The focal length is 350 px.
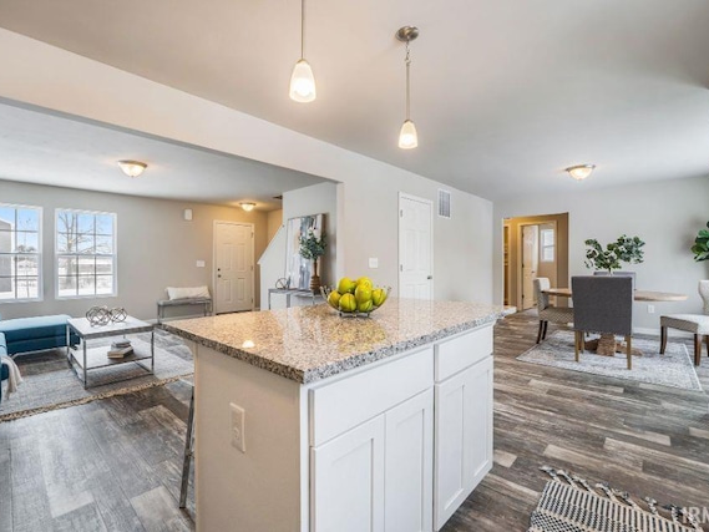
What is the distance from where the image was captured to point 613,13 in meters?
1.86

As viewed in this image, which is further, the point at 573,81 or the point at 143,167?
the point at 143,167

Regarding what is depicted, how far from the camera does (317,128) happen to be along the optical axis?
131 inches

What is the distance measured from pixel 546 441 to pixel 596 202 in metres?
5.36

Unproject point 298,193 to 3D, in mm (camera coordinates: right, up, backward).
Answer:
(-871, 1113, -5416)

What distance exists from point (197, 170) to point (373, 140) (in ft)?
8.10

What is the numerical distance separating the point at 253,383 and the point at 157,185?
18.0 feet

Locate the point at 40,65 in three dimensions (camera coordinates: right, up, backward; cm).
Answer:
(-181, 116, -200)

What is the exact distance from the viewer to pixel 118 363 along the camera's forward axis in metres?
3.48

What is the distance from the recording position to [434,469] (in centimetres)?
142

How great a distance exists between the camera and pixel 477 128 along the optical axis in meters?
3.40

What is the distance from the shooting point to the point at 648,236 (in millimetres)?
5732

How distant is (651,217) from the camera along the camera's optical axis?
5.70 m

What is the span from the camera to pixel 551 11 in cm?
184

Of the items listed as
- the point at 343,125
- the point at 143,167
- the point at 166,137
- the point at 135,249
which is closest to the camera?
the point at 166,137

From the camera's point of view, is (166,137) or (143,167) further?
(143,167)

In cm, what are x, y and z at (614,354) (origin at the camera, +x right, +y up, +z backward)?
(304, -103, -419)

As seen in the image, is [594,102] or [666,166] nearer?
[594,102]

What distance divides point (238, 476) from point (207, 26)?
217 centimetres

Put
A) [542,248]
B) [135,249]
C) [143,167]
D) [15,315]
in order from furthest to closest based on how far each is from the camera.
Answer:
[542,248] > [135,249] > [15,315] > [143,167]

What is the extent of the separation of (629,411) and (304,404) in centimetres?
296

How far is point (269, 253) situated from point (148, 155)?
7.81 ft

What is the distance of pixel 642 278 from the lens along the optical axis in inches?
229
